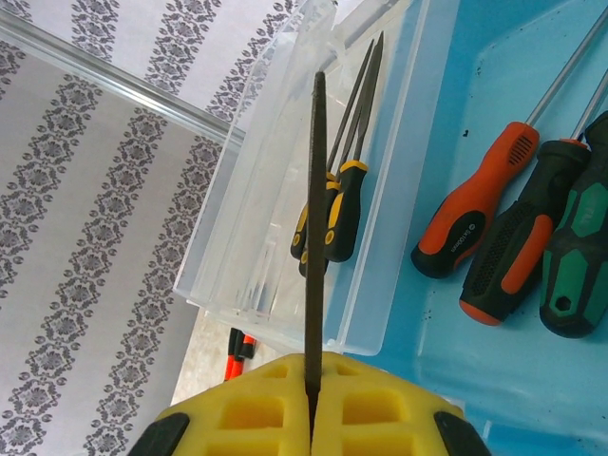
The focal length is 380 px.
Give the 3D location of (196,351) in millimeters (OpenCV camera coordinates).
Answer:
(-182, 202, 627)

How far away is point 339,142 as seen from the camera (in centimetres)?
25.9

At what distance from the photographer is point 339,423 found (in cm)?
6.1

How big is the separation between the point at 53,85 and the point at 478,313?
0.83 metres

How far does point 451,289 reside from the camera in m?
0.23

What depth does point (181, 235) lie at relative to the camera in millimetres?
787

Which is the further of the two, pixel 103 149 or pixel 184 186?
pixel 184 186

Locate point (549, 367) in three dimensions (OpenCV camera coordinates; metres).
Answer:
(0.113, 0.062, 0.170)

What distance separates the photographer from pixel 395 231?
170mm

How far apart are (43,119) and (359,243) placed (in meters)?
0.74

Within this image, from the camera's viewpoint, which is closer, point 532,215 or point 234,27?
point 532,215

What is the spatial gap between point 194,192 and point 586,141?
743 millimetres

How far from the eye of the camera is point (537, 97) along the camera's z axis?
225mm

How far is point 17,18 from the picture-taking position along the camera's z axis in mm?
669

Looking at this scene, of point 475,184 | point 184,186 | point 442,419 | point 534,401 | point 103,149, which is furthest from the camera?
point 184,186

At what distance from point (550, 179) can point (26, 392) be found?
78.2 centimetres

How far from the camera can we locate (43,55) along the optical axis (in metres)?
0.70

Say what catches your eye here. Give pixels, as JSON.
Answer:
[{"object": "clear lid", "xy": [247, 256]}]
